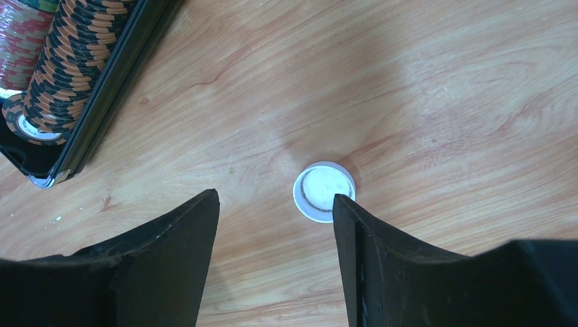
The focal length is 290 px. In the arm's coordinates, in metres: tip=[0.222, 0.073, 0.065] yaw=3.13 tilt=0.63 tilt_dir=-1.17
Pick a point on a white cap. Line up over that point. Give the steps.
White cap: at (324, 180)
Where the gripper would land: (300, 165)
Offset right in the image ≈ 0.017 m
Offset up in the image ≈ -0.009 m
Image right, in the arm's axes = (cos(yaw), sin(yaw)) = (cos(3.13), sin(3.13)) = (-1.000, 0.012)
Image up, in the arm's axes = (-sin(yaw), cos(yaw)) = (-0.012, -1.000)
Move = offset right × image right + offset up × image up = 0.017 × (-1.000, 0.012) + (-0.009) × (-0.012, -1.000) = (-0.017, 0.009) m
Target = tip + move = (0.222, 0.073) + (-0.017, 0.009) = (0.205, 0.082) m
Distance to move = √((-0.017)² + 0.009²) = 0.019 m
Lined up already (within 0.02 m)? 0.019 < 0.02, so yes
